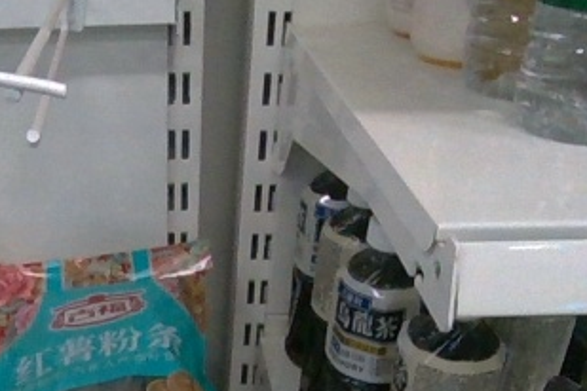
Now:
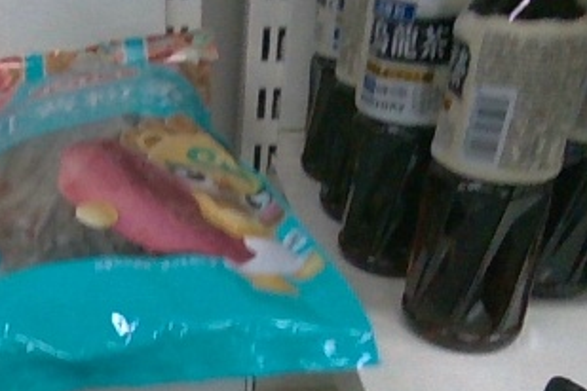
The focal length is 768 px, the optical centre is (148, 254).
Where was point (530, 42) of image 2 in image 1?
[452, 376]
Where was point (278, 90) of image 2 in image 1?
[265, 281]
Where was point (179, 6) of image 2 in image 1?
[179, 216]
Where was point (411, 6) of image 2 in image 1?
[367, 299]
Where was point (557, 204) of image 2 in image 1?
out of view
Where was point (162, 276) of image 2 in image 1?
out of view
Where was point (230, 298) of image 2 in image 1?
out of view
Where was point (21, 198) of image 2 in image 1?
out of view
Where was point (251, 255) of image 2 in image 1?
out of view
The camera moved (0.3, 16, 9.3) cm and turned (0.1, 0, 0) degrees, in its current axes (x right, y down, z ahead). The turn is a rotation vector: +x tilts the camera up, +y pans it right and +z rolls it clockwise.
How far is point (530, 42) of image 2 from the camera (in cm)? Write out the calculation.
Same point in image 1: (452, 376)
Lens distortion: small
With the camera's turn undone = (452, 376) rotated by (-0.1, 0, 0) degrees = (452, 377)
Parallax in y = 377 - 42 = 335 px
Pixels from centre = 377 - 254 = 123 px
Depth = (focal length × move down - pixels from centre × move ahead) / parallax = (768 × 16 - 123 × 9.3) / 335 = (12288 - 1143.9) / 335 = 11144.1 / 335 = 33.3 cm
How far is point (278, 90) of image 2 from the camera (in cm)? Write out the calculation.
Same point in image 1: (265, 281)
Lens distortion: small
With the camera's turn undone = (265, 281) rotated by (-0.1, 0, 0) degrees = (265, 282)
Parallax in y = 282 - 90 = 192 px
Pixels from centre = 282 - 254 = 28 px
Depth = (focal length × move down - pixels from centre × move ahead) / parallax = (768 × 16 - 28 × 9.3) / 192 = (12288 - 260.4) / 192 = 12027.6 / 192 = 62.6 cm
